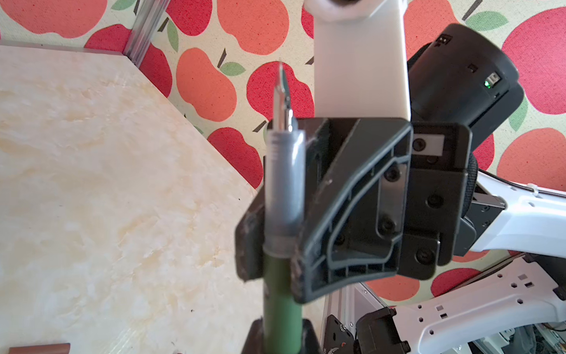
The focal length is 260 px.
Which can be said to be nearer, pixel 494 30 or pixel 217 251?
pixel 217 251

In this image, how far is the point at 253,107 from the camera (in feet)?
2.200

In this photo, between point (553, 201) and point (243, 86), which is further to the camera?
point (243, 86)

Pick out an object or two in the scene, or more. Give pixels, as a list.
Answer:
- green barrel [281,317]

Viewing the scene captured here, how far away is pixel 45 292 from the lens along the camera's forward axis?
0.853ft

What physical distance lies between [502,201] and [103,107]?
1.961 feet

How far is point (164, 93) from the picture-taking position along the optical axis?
2.378ft

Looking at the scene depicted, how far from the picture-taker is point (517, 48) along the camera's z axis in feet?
1.635

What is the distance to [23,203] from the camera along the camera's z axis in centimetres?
29.7

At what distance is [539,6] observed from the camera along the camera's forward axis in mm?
474

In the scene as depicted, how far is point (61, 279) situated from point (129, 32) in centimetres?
60.2

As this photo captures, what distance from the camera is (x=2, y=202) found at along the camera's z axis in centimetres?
28.3

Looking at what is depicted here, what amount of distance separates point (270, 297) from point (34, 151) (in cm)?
43.0

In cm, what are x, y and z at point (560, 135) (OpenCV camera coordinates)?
(54.6, -7.5, 52.1)

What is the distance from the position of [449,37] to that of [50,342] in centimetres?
40.0

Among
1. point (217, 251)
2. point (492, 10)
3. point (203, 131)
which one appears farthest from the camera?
point (203, 131)

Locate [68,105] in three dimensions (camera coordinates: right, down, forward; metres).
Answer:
(-0.355, -0.111, 0.430)

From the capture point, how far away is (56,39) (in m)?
0.523
